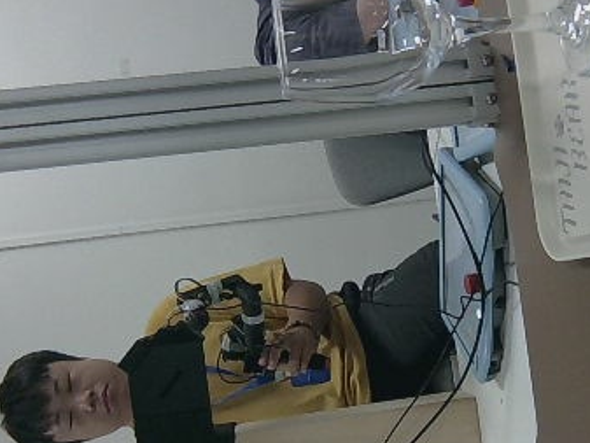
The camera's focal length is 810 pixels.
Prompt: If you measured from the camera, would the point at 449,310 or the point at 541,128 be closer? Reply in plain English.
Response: In the depth comparison of the point at 449,310 and the point at 541,128, the closer one is the point at 541,128.

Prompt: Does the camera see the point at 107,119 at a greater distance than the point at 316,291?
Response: no

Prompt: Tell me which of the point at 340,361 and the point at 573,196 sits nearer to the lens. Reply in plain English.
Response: Between the point at 340,361 and the point at 573,196, the one closer to the camera is the point at 573,196.

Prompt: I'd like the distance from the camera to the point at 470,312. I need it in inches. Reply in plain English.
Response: The camera is separated from the point at 470,312 by 45.1 inches.

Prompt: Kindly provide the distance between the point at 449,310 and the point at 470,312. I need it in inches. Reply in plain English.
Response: Taking depth into account, the point at 449,310 and the point at 470,312 are 4.9 inches apart.

